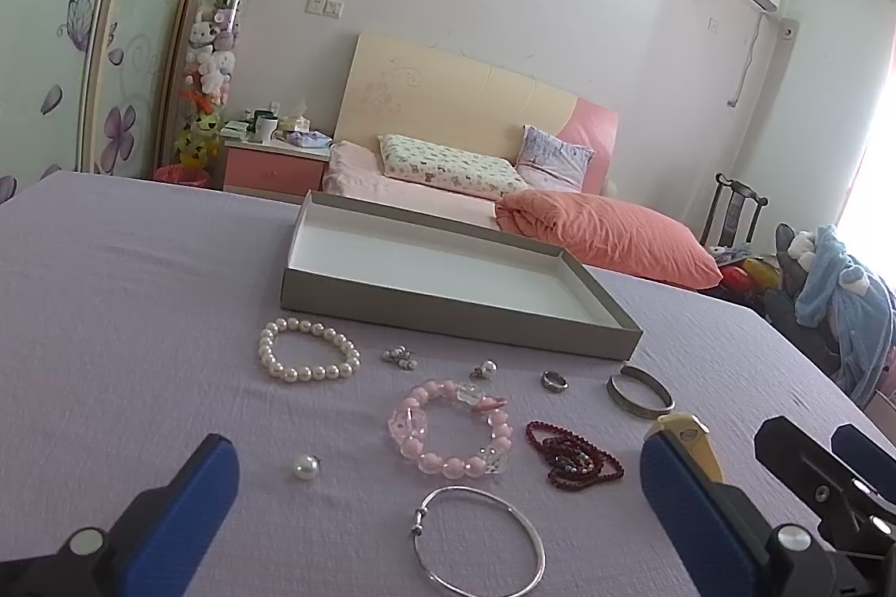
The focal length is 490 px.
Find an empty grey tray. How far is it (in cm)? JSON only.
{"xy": [446, 316], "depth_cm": 38.0}
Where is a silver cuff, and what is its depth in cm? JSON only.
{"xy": [640, 391], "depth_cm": 40.2}
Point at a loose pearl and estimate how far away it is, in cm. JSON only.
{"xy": [304, 465], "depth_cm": 22.6}
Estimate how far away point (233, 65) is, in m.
1.856
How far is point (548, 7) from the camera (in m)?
2.128
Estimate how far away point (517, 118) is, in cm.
232.9
